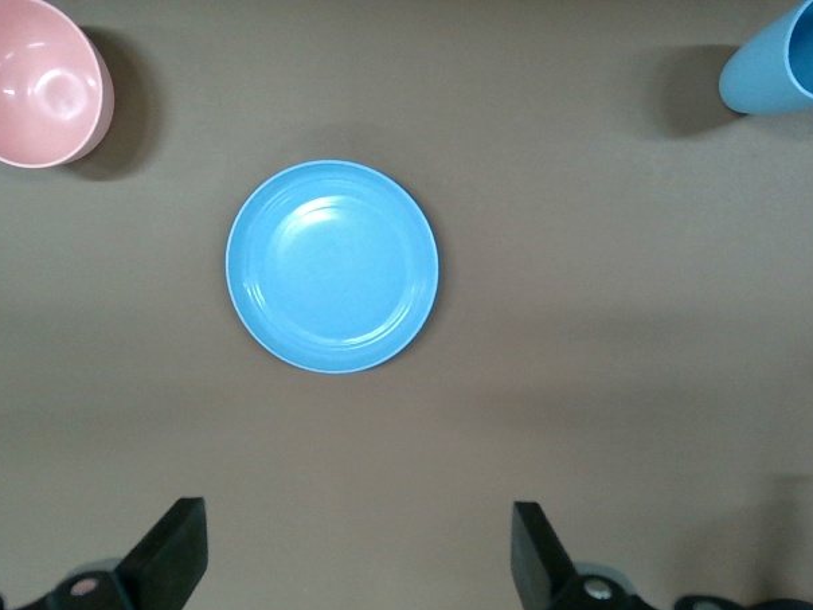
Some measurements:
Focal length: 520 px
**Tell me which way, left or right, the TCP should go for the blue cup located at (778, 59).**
From what I can see, right.

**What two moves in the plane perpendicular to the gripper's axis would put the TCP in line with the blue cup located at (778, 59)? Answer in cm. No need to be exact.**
Aligning the claw with the blue cup located at (778, 59) in the gripper's own frame takes 29 cm to the right and 23 cm up.

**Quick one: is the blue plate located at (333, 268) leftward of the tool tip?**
Yes

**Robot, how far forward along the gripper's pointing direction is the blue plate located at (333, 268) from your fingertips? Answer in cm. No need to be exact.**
35 cm from the fingertips.

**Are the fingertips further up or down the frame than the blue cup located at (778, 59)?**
In the frame, the fingertips appear further down.

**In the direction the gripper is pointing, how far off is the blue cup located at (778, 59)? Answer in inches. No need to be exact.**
Around 9 in to go.

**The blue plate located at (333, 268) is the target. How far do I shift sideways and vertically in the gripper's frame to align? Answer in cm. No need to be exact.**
Shift 5 cm to the left and 7 cm up.

